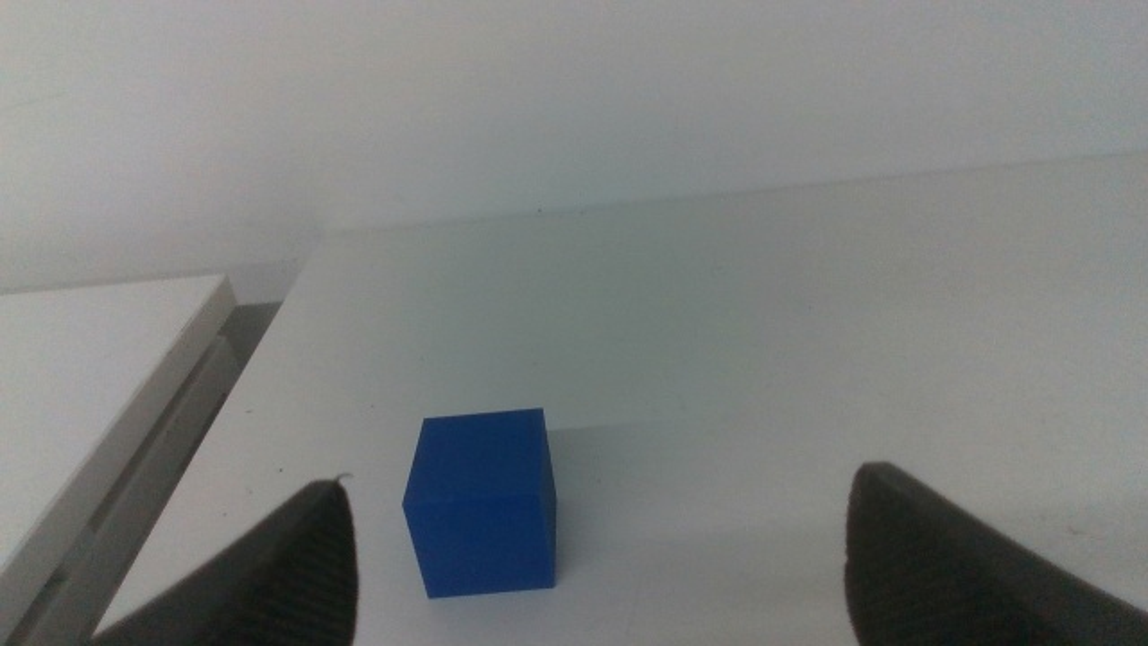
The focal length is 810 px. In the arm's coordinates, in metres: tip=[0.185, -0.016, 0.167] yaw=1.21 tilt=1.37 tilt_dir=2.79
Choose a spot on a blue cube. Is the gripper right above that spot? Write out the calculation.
Blue cube: pixel (479, 510)
Going straight down, the gripper lands: below the image
Error right in the image ≈ -0.043 m
Error up in the image ≈ 0.125 m
Image right, in the arm's axes = (cos(yaw), sin(yaw)) = (cos(1.21), sin(1.21)) = (0.353, 0.936)
Image up, in the arm's axes = (-sin(yaw), cos(yaw)) = (-0.936, 0.353)
Move = error right * image right + error up * image up = -0.043 * (0.353, 0.936) + 0.125 * (-0.936, 0.353) = (-0.132, 0.004) m
Target = tip + move = (0.185, -0.016) + (-0.132, 0.004) = (0.053, -0.012) m
Distance to move = sqrt((-0.132)^2 + 0.004^2) = 0.132 m
Lined up (within 0.02 m)? 0.132 >= 0.02, so no
